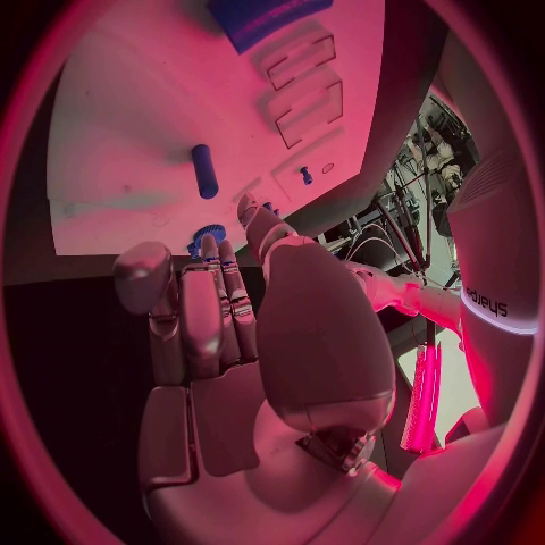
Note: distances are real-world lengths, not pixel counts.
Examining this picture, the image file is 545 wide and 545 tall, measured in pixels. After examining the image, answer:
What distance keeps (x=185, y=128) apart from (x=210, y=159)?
0.102 feet

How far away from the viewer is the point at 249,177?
0.183m

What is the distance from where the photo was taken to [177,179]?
0.131 m

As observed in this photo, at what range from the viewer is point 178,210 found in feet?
0.561

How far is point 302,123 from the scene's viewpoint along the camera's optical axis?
0.380 ft

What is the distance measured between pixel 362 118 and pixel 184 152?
0.219 m

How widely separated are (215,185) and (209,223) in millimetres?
140

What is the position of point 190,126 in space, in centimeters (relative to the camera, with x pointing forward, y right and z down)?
(9.2, -6.3, -9.3)

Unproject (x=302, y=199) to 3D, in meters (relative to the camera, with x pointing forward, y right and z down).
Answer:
(0.298, 0.071, -0.120)

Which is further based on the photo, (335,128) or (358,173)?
(358,173)

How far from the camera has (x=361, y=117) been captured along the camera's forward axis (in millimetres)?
140

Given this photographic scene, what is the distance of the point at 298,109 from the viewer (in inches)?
4.00

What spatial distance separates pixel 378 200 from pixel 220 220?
2.313 ft

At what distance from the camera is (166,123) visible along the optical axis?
7.8cm

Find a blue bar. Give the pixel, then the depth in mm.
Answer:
(204, 170), 102 mm

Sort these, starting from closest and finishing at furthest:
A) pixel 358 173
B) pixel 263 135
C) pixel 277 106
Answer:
pixel 277 106 < pixel 263 135 < pixel 358 173

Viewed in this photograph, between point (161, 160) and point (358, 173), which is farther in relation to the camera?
point (358, 173)

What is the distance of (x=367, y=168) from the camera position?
279 mm
